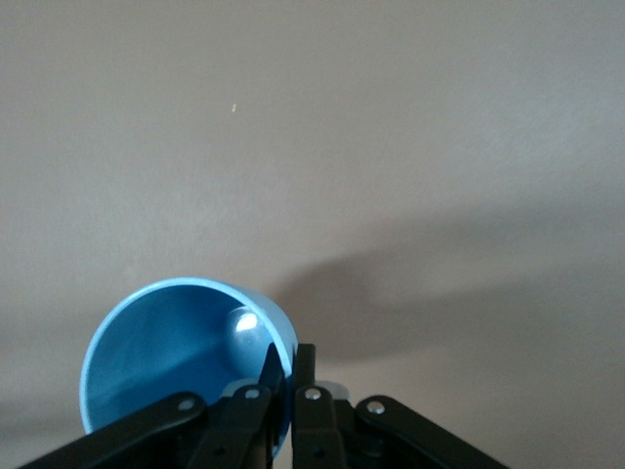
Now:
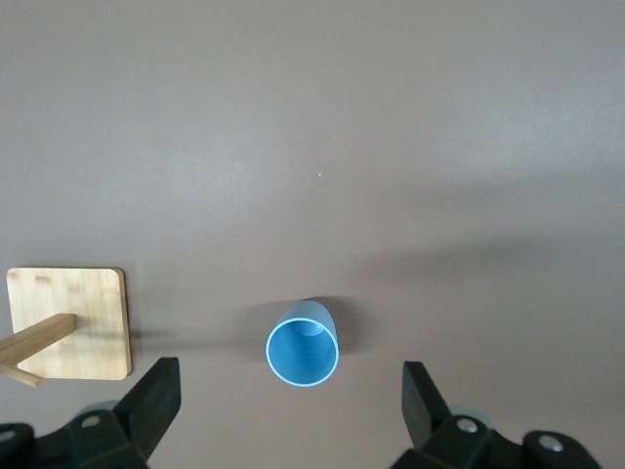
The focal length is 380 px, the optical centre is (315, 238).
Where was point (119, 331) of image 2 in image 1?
out of view
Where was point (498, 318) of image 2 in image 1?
[572, 320]
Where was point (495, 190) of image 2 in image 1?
[535, 97]
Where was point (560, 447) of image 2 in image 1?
on the gripper
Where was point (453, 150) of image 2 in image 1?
[455, 39]
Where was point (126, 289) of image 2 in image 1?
out of view
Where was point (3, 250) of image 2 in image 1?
out of view
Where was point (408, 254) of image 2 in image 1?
[402, 224]
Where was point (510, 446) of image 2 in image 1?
on the gripper
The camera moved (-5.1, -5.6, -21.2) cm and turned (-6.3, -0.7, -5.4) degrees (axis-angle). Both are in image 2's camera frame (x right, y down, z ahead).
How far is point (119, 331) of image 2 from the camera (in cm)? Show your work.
Same point in image 1: out of view, so can't triangulate
Depth ~ 51.9 cm
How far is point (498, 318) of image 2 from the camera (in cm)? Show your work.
Same point in image 1: (572, 320)
Lens distortion: small
Corrected for the turn = (572, 320) rotated by (6.3, 0.7, 5.4) degrees = (567, 301)
Shift in x = 567 - 498 = 69 px
Pixels from centre = 567 - 315 = 252 px
Depth = (focal length * move right - pixels from centre * move ahead) / shift = (380 * (-5.1) - 252 * (-21.2)) / 69 = (-1938 - (-5342.4)) / 69 = 3404.4 / 69 = 49.3 cm
